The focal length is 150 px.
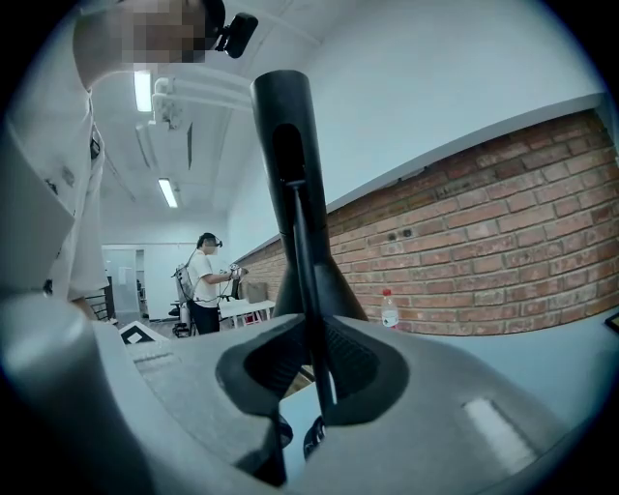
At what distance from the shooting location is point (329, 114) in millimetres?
678

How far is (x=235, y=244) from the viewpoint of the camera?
2.752m

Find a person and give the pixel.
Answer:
[205,281]

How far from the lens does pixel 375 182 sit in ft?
1.809

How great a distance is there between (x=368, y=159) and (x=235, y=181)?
2.974 meters

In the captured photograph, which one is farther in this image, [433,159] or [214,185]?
[214,185]

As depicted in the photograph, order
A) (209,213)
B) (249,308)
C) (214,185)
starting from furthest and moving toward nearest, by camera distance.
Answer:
(209,213) > (214,185) > (249,308)

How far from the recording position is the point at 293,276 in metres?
0.133

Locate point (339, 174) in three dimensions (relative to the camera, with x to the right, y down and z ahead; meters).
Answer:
(0.135, -0.340, 0.659)

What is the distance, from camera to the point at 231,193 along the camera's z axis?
10.076 feet

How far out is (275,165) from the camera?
10.3 cm

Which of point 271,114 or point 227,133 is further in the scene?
point 227,133

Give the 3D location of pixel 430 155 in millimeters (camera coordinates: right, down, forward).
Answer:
(407, -307, 369)

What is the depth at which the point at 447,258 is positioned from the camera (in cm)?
42.7

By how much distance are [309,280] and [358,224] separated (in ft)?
2.274

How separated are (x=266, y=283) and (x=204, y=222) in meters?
3.011

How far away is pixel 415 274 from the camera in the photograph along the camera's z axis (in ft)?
1.725

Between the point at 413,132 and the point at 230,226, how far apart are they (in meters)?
3.638
